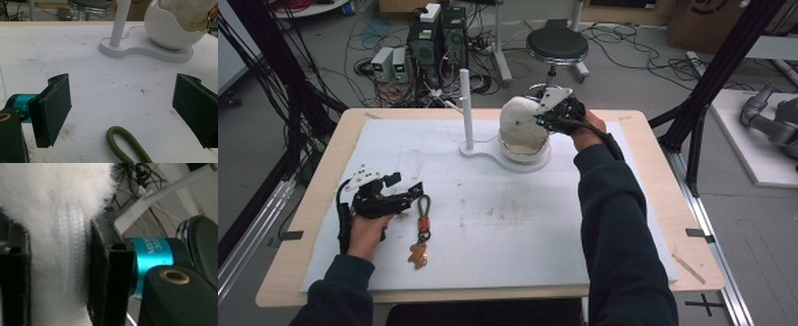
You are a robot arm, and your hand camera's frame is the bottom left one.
Operator: Tell me the distance between the camera and point (102, 308). Use a full sentence.
Robot: The distance between the lens and point (102, 308) is 0.093 metres.
Operator: I want to know how far point (96, 166) is from the camera. Use a full sentence.
Robot: The camera sees point (96, 166) at a depth of 0.111 metres.
Operator: Would point (159, 245) be farther from the viewpoint than point (165, 212)? Return a boolean.
Robot: False
Operator: Find the distance between point (134, 204) and the camera. Use a full sentence.
Robot: Along the camera's viewing axis, point (134, 204) is 1.730 metres out.
Operator: Estimate the distance between the camera and point (157, 262). Use a full sentence.
Robot: In this image, the depth of point (157, 262) is roughly 0.091 metres.
Operator: Checking: how far is point (159, 245) from point (165, 212)? Use a full sentence.
Robot: Measured point to point, point (159, 245) and point (165, 212) are 2.016 metres apart.
Operator: Estimate the camera's range to point (22, 217). Use a full sentence.
Robot: From the lens, point (22, 217) is about 0.100 metres away.
